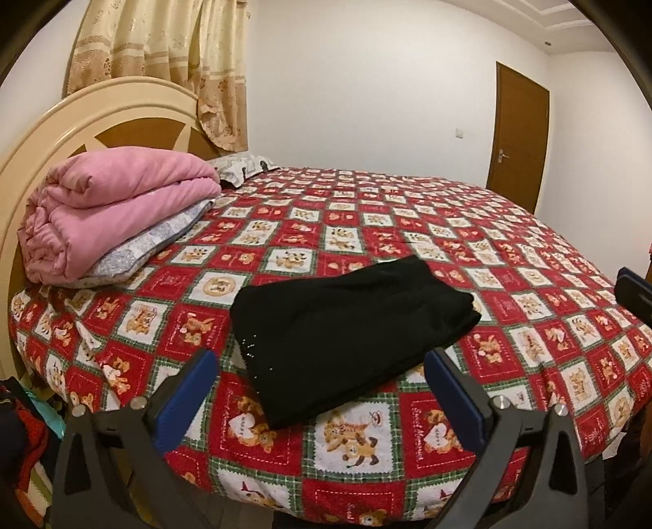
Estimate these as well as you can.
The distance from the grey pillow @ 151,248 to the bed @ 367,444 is 18.7 inches.
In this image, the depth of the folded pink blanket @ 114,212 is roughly 12.8 inches.
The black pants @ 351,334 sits 9.9 inches from the camera.
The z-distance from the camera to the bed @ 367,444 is 7.6 inches.
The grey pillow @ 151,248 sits 15.9 inches from the camera.
